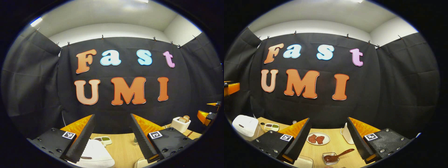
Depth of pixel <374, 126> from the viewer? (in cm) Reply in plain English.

The camera's distance to pixel <374, 126> comes out to 77.0 cm.

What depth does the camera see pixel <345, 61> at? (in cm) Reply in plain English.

In this image, the depth of pixel <345, 61> is roughly 84.0 cm.

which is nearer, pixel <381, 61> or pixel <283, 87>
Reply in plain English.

Of the two, pixel <381, 61> and pixel <283, 87>, the one nearest the camera is pixel <283, 87>.

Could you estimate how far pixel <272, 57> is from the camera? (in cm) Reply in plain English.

In this image, the depth of pixel <272, 57> is roughly 60.6 cm.

